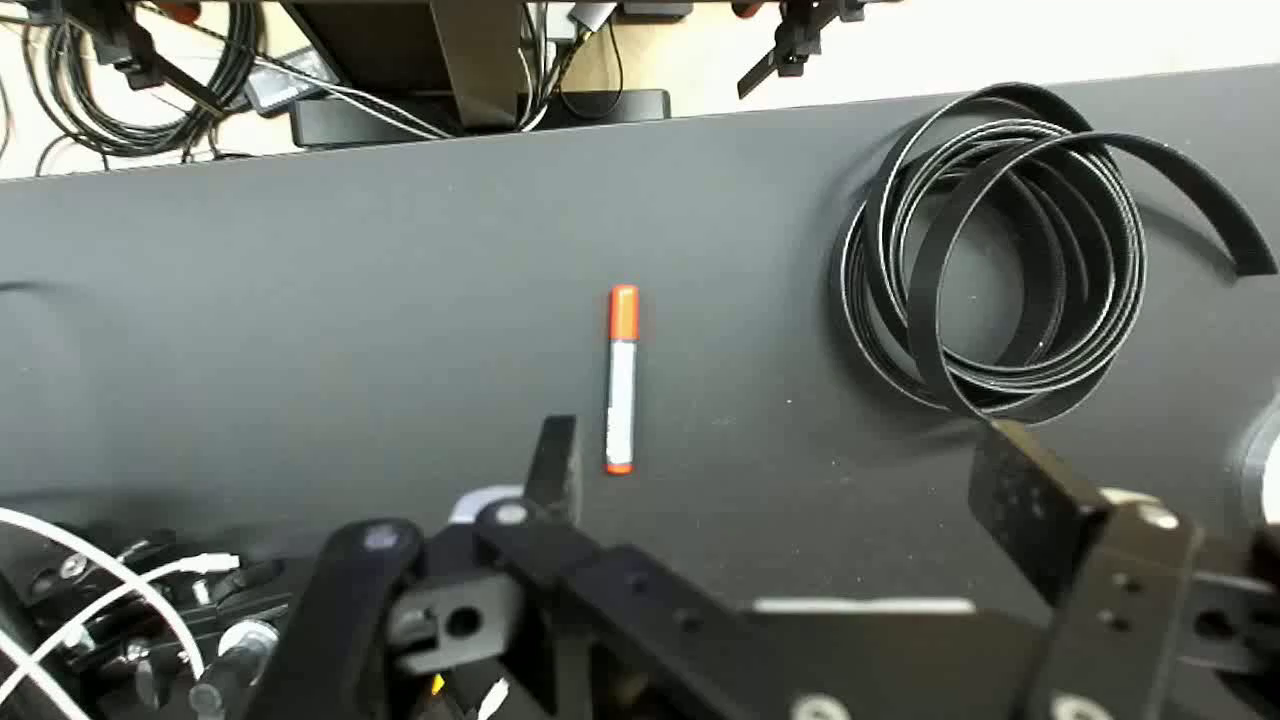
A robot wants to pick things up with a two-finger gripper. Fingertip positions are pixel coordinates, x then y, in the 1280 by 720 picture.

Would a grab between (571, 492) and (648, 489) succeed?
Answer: No

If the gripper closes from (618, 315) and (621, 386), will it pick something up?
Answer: No

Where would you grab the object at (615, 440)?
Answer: [[592, 379], [649, 377]]

